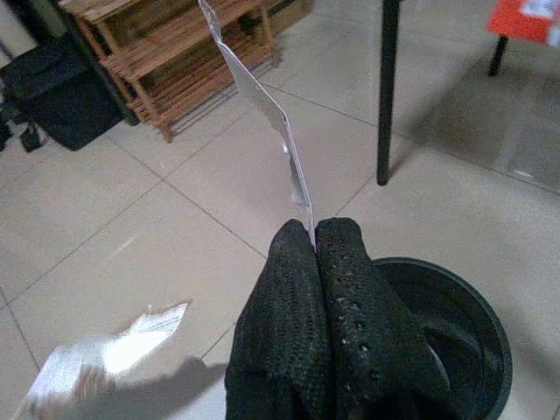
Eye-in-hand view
Input: Tell me if the point at column 495, row 108 is beyond 200 centimetres from the camera. Write 1 for yes and 0 for no.
Output: 0
Input: What's the depth of the point at column 45, row 250 in this frame, in cm? A rough figure will do. Write numbers in words.
Output: One hundred centimetres
Input: Seen from the camera, which is farther off, the point at column 166, row 31 or the point at column 502, row 107?
Output: The point at column 166, row 31
Input: how far is the point at column 178, row 119 from the point at column 66, row 145 in real life
Use cm. A rough figure will do. Write numbers in words.
Output: Thirty-nine centimetres
